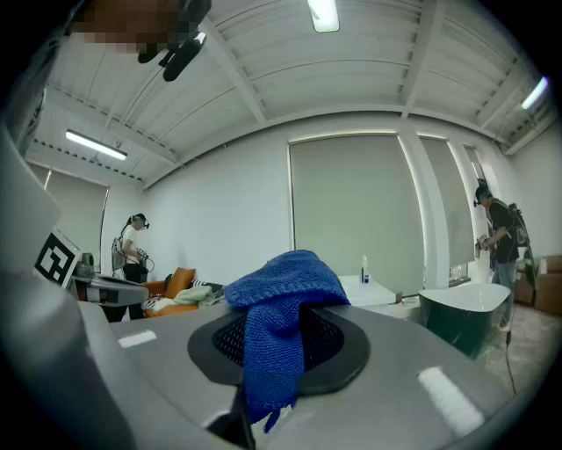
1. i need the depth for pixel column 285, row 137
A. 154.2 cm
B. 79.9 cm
A
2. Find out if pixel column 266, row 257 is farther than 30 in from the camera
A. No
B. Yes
B
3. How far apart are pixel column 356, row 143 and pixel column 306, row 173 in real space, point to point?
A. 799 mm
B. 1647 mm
A
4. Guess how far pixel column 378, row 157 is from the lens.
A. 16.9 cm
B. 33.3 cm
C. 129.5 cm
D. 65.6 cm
C
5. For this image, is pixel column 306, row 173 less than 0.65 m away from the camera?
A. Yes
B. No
B
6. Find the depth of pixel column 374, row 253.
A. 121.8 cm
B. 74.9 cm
A
